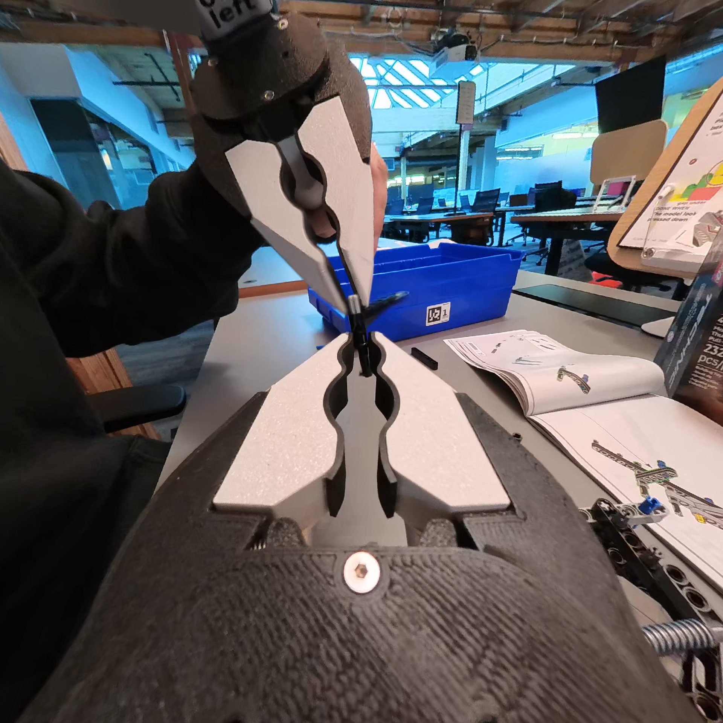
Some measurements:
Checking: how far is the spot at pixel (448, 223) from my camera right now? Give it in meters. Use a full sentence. The distance between the lens and the spot at pixel (448, 223) is 3.432m.
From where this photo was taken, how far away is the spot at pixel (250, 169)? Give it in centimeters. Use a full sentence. The spot at pixel (250, 169) sits 14.9cm from the camera.
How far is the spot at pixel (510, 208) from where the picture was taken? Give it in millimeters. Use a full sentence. In this image, the depth of the spot at pixel (510, 208) is roughly 4990mm.
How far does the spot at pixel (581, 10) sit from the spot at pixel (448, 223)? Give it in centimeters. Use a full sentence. The vector from the spot at pixel (448, 223) to the spot at pixel (581, 10) has a length of 443.7cm.
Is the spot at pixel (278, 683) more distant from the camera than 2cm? Yes
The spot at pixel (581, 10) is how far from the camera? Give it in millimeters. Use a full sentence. Along the camera's viewing axis, the spot at pixel (581, 10) is 4509mm out.
